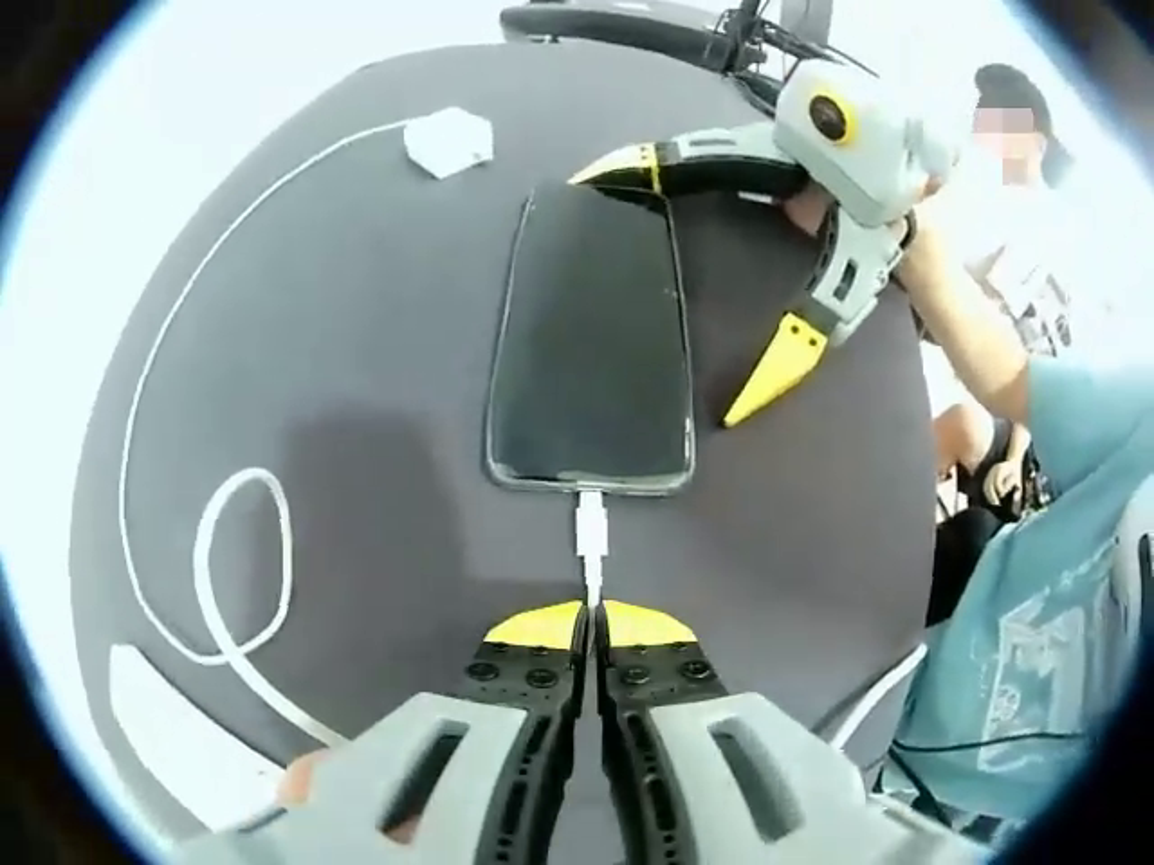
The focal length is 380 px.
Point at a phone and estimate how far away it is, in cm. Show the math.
Position in the image: (590, 388)
Endpoints: (498, 333), (687, 344)
Size in pixels = √((687 − 498)² + (344 − 333)²) = 189 px
True size ≈ 7.9 cm
Depth = focal length × true size ÷ size in pixels = 380 × 7.9 ÷ 189 = 15.9 cm
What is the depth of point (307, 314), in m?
0.154
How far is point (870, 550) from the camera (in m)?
0.139
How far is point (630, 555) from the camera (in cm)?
13.3
